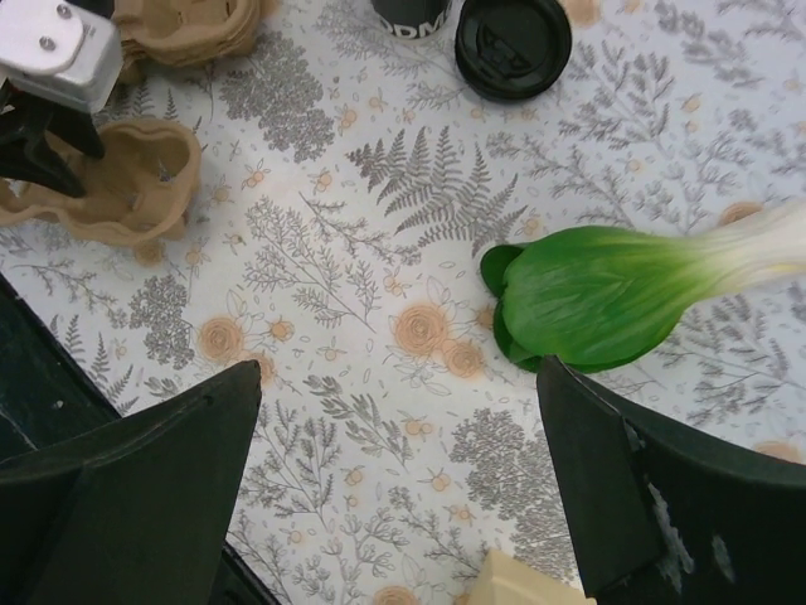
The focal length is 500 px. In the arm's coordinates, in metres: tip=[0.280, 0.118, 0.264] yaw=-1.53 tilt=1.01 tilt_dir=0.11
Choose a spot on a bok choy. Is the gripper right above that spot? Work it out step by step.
Bok choy: pixel (592, 296)
Going straight down, the gripper lands at: (437, 375)
Error right in the picture ≈ 0.105 m
Error up in the picture ≈ 0.051 m
Picture right, in the arm's axes = (cos(yaw), sin(yaw)) = (cos(-1.53), sin(-1.53)) = (0.041, -0.999)
Picture up, in the arm's axes = (-sin(yaw), cos(yaw)) = (0.999, 0.041)
Move = error right * picture right + error up * picture up = 0.105 * (0.041, -0.999) + 0.051 * (0.999, 0.041) = (0.055, -0.103) m
Goal = tip + move = (0.280, 0.118) + (0.055, -0.103) = (0.335, 0.015) m
Length of the move = sqrt(0.055^2 + (-0.103)^2) = 0.117 m
Lined up (within 0.02 m)? 0.117 >= 0.02, so no
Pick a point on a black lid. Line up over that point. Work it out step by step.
Black lid: pixel (513, 43)
Going straight down, the gripper lands at: (437, 375)
Error right in the picture ≈ 0.065 m
Error up in the picture ≈ 0.262 m
Picture right, in the arm's axes = (cos(yaw), sin(yaw)) = (cos(-1.53), sin(-1.53)) = (0.041, -0.999)
Picture up, in the arm's axes = (-sin(yaw), cos(yaw)) = (0.999, 0.041)
Move = error right * picture right + error up * picture up = 0.065 * (0.041, -0.999) + 0.262 * (0.999, 0.041) = (0.264, -0.054) m
Goal = tip + move = (0.280, 0.118) + (0.264, -0.054) = (0.544, 0.064) m
Length of the move = sqrt(0.264^2 + (-0.054)^2) = 0.269 m
Lined up before moving (within 0.02 m)? 0.269 >= 0.02, so no
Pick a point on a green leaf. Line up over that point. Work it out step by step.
Green leaf: pixel (496, 259)
Going straight down, the gripper lands at: (437, 375)
Error right in the picture ≈ 0.046 m
Error up in the picture ≈ 0.084 m
Picture right, in the arm's axes = (cos(yaw), sin(yaw)) = (cos(-1.53), sin(-1.53)) = (0.041, -0.999)
Picture up, in the arm's axes = (-sin(yaw), cos(yaw)) = (0.999, 0.041)
Move = error right * picture right + error up * picture up = 0.046 * (0.041, -0.999) + 0.084 * (0.999, 0.041) = (0.086, -0.043) m
Goal = tip + move = (0.280, 0.118) + (0.086, -0.043) = (0.366, 0.075) m
Length of the move = sqrt(0.086^2 + (-0.043)^2) = 0.096 m
Lined up before moving (within 0.02 m)? 0.096 >= 0.02, so no
